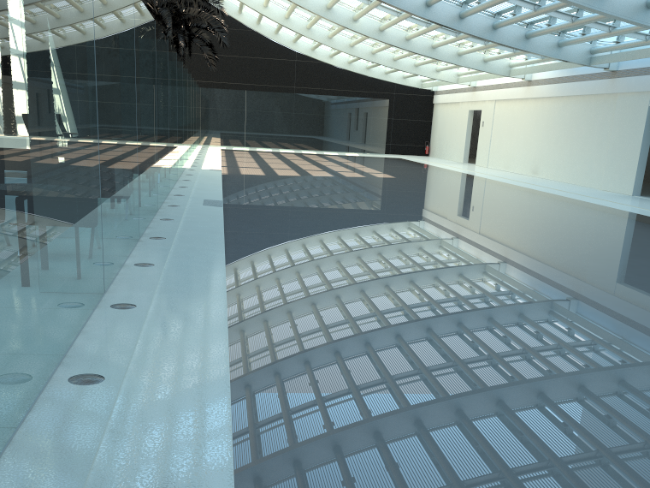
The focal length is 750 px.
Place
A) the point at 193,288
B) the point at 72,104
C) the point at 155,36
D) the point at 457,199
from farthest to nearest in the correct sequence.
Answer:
the point at 457,199 > the point at 155,36 > the point at 193,288 > the point at 72,104

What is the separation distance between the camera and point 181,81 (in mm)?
19024

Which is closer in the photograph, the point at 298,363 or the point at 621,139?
the point at 298,363

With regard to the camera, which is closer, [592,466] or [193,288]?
[592,466]

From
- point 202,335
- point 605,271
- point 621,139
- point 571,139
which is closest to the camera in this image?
point 202,335

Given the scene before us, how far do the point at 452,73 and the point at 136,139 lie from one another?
2678 cm

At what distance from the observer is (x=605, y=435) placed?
3799 millimetres

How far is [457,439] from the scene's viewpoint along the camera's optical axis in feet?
11.9

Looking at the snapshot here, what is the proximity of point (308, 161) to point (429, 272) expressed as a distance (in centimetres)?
2190

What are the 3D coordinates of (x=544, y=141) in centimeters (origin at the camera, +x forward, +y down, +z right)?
(2647, -340, 747)

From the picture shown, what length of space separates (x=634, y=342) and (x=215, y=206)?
8530 millimetres

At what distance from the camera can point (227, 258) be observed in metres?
8.23

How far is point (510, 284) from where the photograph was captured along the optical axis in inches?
303

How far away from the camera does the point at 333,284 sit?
7200 mm

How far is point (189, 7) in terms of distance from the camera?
26474 mm

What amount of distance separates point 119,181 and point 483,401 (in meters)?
4.29

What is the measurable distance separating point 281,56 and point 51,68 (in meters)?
35.7

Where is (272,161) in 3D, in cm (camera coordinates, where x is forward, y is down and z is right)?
(2822, -295, -193)

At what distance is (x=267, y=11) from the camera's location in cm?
3222

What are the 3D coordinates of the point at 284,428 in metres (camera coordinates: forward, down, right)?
(3.65, 0.92, -0.20)

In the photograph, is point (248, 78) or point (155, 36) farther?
point (248, 78)

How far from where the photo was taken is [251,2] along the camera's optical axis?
32087 mm

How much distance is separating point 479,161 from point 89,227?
2875 centimetres
